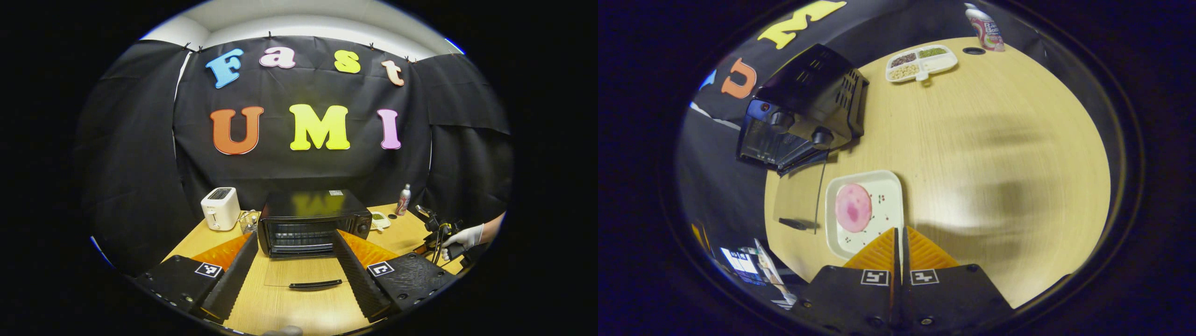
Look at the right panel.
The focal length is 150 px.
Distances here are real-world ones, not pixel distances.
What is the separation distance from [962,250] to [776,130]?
0.286 metres

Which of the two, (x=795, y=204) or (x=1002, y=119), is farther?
(x=795, y=204)

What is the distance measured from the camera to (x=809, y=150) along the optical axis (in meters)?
0.254

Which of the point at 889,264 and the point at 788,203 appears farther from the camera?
the point at 788,203

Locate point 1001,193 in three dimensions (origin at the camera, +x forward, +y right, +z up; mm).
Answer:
(133, 112, -27)

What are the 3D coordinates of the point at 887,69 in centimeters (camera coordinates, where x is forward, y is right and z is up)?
(26.3, -2.5, 26.2)

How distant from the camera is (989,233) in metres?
0.127

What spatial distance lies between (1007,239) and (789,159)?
0.441 m

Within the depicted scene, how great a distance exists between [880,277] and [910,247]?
4.6 centimetres

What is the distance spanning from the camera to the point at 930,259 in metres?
0.086

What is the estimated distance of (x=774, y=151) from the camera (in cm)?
33.2

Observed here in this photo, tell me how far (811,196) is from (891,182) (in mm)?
207

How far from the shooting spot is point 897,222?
0.179m

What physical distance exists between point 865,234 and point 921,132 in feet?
0.605

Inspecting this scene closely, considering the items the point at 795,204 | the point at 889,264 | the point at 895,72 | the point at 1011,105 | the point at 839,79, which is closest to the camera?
the point at 889,264

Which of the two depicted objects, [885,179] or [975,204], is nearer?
[975,204]

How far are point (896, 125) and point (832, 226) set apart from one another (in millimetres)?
218

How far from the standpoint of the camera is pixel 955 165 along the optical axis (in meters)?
0.167

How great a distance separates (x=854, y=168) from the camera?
245 millimetres

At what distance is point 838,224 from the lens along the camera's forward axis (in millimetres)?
226

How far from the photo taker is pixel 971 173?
0.155 metres

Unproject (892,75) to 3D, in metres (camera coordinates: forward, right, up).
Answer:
(0.250, -0.013, 0.224)

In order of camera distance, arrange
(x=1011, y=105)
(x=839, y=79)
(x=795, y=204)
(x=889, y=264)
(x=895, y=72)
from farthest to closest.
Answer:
(x=795, y=204), (x=895, y=72), (x=839, y=79), (x=1011, y=105), (x=889, y=264)
